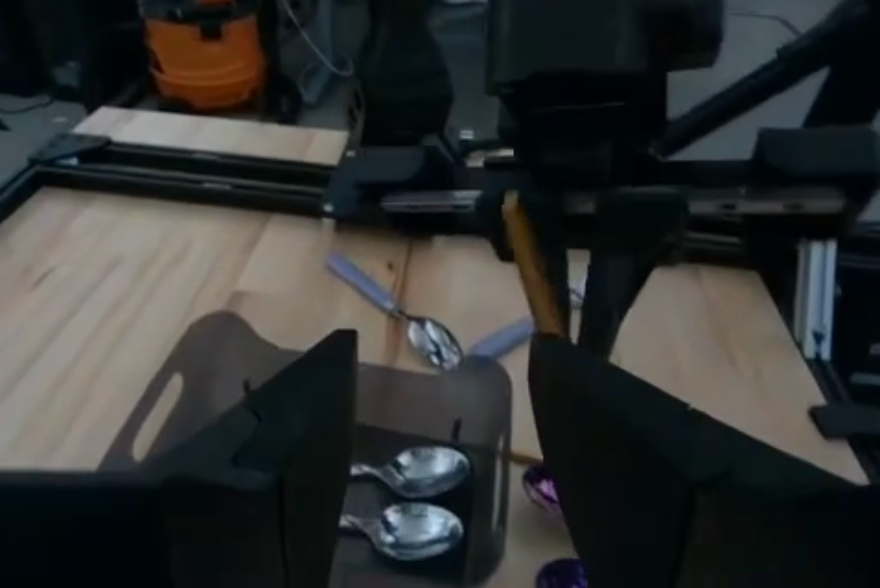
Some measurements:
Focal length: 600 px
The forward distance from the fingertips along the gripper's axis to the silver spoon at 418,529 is 161 millimetres.
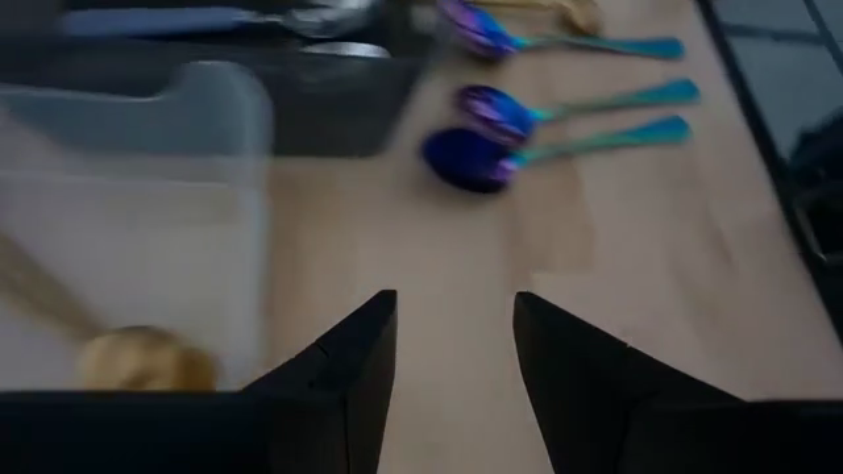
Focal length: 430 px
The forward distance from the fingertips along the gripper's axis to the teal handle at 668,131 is 199 millimetres.
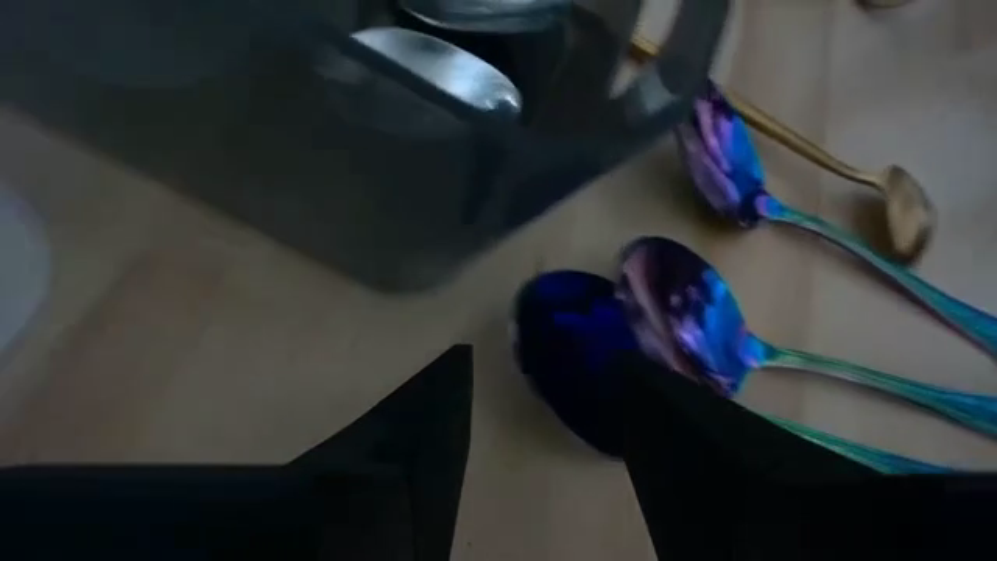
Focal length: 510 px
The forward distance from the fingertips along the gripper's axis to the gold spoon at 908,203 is 91 millimetres.
